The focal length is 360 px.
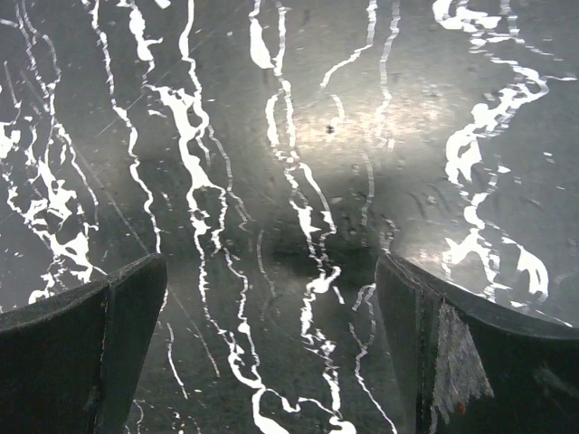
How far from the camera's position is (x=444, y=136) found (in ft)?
0.62

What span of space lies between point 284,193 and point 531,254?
0.455 feet

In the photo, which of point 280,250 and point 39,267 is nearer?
point 280,250

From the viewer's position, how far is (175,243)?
0.22 m

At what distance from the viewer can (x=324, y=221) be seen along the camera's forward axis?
205mm

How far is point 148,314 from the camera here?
12.7cm

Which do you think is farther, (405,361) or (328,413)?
(328,413)

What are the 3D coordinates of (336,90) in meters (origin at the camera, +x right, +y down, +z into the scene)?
(0.026, -0.071, 0.193)

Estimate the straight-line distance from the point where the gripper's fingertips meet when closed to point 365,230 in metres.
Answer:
0.07

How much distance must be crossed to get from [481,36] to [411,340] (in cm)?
15.9

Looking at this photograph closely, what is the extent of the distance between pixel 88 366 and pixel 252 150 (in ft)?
0.47

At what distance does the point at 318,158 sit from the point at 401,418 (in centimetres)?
16.5

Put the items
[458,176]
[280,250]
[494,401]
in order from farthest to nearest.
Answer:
1. [280,250]
2. [458,176]
3. [494,401]

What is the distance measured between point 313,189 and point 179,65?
4.16 inches

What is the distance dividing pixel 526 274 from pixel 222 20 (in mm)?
219

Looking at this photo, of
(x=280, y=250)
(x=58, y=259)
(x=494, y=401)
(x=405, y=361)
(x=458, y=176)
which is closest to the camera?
(x=494, y=401)

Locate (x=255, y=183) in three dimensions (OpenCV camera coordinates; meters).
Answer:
(-0.020, -0.022, 0.208)

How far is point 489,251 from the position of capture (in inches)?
7.61

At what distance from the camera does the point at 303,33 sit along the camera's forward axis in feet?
0.63

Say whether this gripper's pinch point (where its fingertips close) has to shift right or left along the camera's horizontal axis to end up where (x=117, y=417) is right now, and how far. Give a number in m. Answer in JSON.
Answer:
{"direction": "left", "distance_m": 0.043}

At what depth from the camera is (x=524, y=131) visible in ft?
0.60

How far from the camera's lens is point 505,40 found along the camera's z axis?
17.7cm

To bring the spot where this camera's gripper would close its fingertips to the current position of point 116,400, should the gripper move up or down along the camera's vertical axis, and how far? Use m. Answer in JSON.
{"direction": "down", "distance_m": 0.036}

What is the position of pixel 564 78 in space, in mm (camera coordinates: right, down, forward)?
(137, -71, 176)

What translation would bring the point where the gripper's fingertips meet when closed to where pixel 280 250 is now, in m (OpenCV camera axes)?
(0.003, 0.001, 0.062)

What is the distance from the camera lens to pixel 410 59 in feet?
0.61
